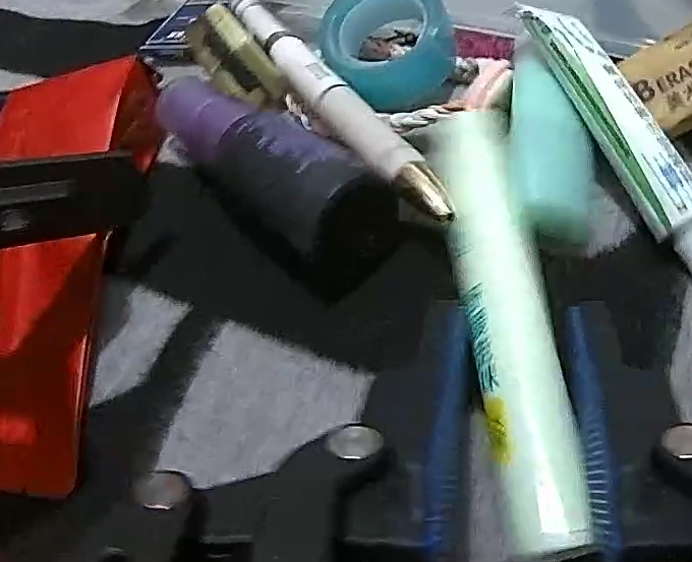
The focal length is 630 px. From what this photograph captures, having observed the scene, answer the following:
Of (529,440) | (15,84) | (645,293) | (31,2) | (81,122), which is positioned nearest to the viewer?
(529,440)

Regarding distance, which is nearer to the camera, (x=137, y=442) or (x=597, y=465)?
(x=597, y=465)

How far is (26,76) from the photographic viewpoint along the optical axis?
0.248m

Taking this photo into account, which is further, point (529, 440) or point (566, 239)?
point (566, 239)

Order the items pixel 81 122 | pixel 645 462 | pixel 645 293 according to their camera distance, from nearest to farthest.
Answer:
pixel 645 462, pixel 645 293, pixel 81 122

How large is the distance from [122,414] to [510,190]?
0.343 ft

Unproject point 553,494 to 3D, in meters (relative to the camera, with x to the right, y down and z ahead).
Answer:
(0.032, 0.037, 0.097)

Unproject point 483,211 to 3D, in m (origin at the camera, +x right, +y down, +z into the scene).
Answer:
(0.029, -0.014, 0.130)

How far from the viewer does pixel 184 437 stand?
0.443ft

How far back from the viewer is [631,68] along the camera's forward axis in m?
0.148

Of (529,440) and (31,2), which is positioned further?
(31,2)

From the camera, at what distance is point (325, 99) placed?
0.163m

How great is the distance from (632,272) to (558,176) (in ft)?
0.094

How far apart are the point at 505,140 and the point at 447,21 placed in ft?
0.160

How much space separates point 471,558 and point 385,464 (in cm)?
4.1

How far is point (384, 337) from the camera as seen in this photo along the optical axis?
0.138m

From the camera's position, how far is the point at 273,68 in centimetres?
17.8

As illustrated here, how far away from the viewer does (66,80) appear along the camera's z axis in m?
0.175

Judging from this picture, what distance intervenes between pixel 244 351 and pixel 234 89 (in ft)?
0.261

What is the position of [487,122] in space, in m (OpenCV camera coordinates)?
(0.033, -0.038, 0.144)

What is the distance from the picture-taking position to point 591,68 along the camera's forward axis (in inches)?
5.43

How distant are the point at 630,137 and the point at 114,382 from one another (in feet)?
0.449

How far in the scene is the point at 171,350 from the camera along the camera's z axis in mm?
149
